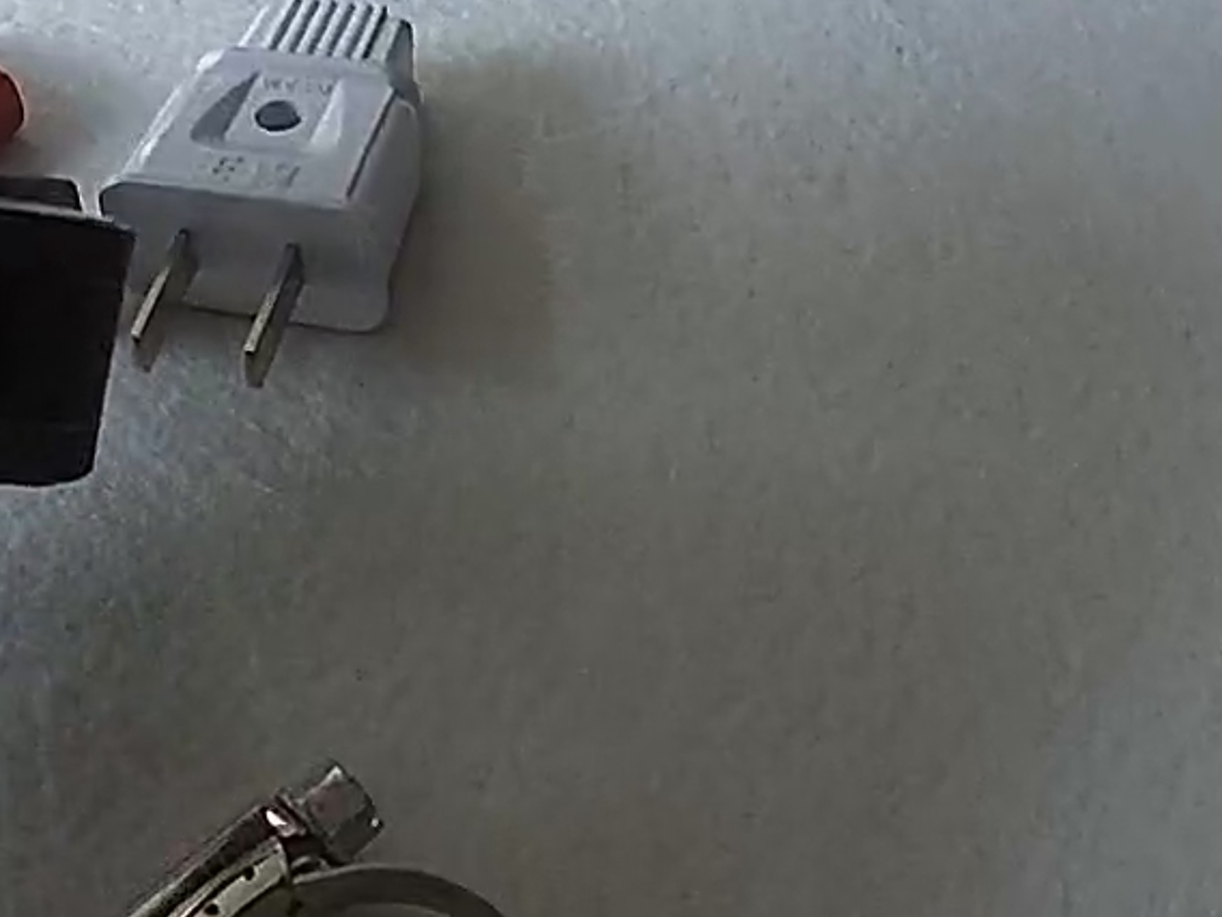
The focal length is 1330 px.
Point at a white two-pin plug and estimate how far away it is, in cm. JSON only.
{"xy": [267, 190], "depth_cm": 13.6}
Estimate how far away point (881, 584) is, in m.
0.13
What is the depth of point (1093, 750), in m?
0.12
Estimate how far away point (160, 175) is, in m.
0.14
